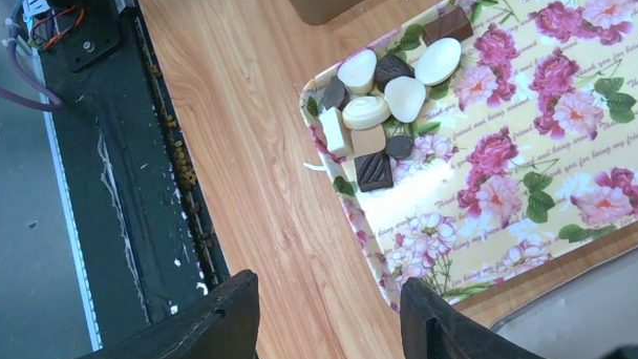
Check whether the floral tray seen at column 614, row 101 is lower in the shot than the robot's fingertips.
No.
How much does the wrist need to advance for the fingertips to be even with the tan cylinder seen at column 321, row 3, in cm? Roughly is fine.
About 30 centimeters along the axis.
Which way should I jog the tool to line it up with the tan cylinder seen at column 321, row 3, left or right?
Confirmed: left.
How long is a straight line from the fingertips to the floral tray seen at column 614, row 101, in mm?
Something like 275 millimeters.
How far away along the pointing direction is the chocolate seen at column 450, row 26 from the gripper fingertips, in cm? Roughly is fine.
26 centimeters from the fingertips.
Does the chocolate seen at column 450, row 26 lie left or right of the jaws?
The chocolate seen at column 450, row 26? right.
